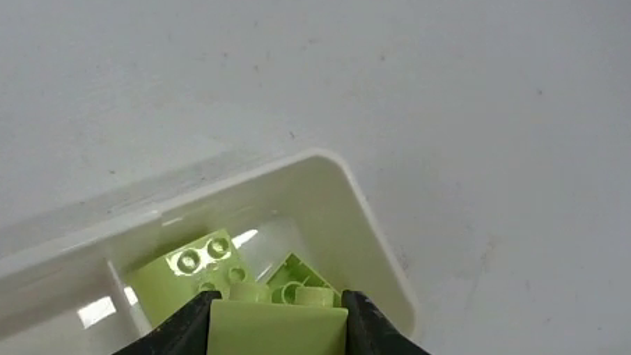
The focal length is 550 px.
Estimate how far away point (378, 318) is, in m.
0.121
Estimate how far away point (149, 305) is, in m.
0.246
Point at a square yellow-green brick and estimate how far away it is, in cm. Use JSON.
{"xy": [266, 345], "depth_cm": 12.5}
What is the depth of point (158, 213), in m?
0.209
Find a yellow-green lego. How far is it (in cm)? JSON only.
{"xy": [206, 263], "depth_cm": 24.8}
